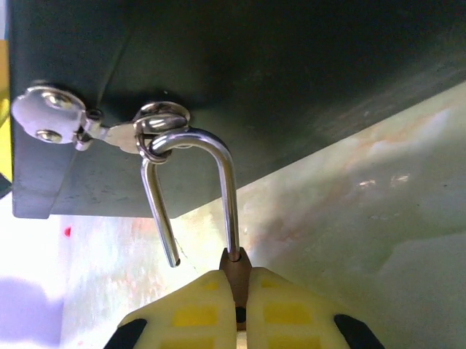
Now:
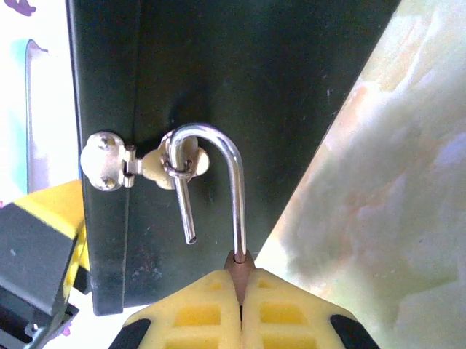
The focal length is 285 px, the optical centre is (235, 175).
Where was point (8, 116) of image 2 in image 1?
out of view
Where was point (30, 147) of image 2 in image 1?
out of view
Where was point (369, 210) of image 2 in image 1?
[387, 146]
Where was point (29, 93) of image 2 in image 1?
out of view
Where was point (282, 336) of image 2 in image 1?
on the gripper
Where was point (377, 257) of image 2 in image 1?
[381, 197]
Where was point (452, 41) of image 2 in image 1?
out of view
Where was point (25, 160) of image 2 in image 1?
out of view
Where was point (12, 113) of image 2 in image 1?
out of view
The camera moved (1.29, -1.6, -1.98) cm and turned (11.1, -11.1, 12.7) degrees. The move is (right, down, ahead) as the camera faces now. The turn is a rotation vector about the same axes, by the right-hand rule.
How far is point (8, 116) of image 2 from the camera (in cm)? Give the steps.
Match in image 1: out of view, so can't triangulate
Estimated depth: about 29.8 cm
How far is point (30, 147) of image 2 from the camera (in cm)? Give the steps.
Match in image 1: out of view, so can't triangulate
Estimated depth: about 30.7 cm
